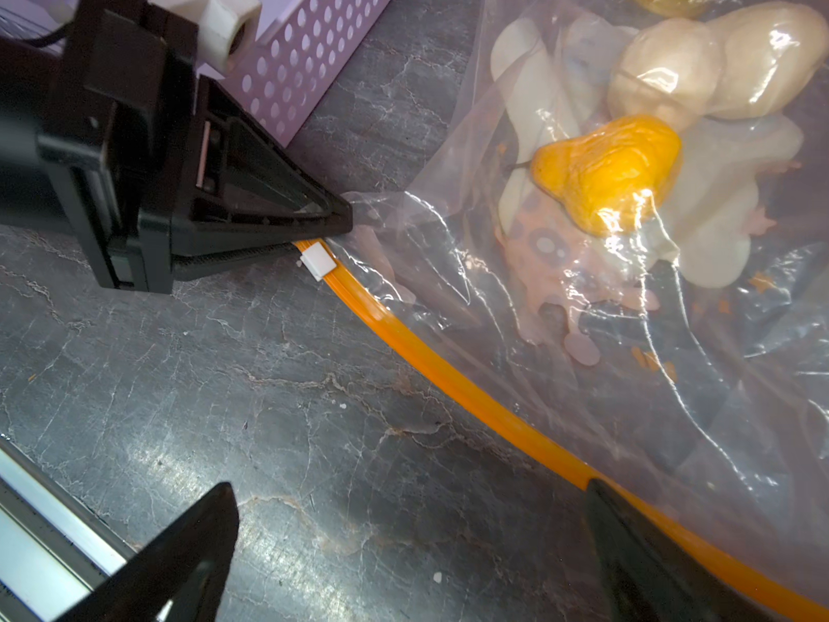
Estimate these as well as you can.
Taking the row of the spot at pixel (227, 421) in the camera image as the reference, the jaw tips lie below it.
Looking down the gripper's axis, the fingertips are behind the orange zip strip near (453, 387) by 4.5 inches.
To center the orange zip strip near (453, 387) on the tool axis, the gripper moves 1.1 inches to the right and 2.1 inches down.
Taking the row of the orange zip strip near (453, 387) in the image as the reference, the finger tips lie below it.
